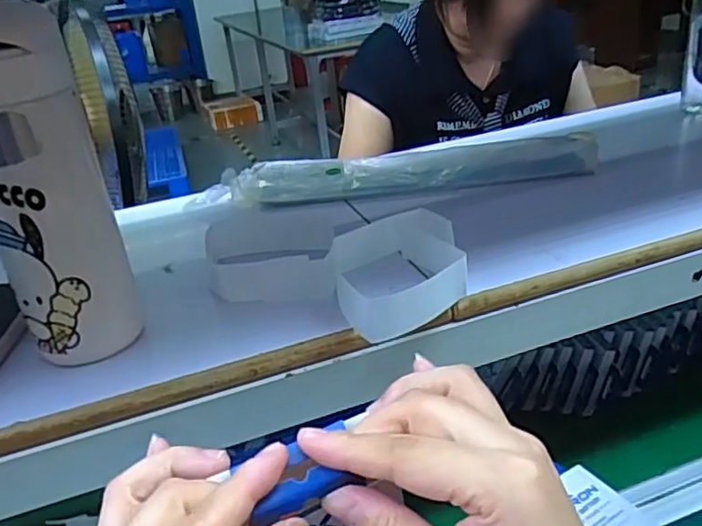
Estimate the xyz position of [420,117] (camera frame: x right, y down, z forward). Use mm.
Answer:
(120, -252, 1102)

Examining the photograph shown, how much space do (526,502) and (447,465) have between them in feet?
0.093

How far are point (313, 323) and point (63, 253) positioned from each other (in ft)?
0.504

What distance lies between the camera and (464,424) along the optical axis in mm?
241

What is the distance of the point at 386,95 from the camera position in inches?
42.92

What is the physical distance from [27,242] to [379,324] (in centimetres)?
19.4

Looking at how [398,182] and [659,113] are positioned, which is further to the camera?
[659,113]

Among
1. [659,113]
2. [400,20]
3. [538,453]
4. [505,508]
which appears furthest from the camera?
[400,20]

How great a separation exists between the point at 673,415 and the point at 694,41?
0.394 m

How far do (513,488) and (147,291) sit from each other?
0.313 meters

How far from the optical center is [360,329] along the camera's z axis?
1.226ft

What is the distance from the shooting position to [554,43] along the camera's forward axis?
1083 mm

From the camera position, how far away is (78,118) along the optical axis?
331mm

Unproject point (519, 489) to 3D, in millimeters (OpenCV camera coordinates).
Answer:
(56, 76, 212)

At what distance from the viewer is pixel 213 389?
356mm

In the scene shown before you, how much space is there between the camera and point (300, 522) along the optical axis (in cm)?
24.3

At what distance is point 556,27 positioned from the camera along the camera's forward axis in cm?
106.4

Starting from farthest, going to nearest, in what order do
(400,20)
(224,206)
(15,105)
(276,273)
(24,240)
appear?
(400,20) → (224,206) → (276,273) → (24,240) → (15,105)

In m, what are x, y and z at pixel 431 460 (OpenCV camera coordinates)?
(0.028, 0.070, 0.224)

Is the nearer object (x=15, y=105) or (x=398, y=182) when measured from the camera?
(x=15, y=105)

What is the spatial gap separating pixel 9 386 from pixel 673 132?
677 millimetres

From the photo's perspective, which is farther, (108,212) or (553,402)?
(553,402)

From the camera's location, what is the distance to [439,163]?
1.904ft
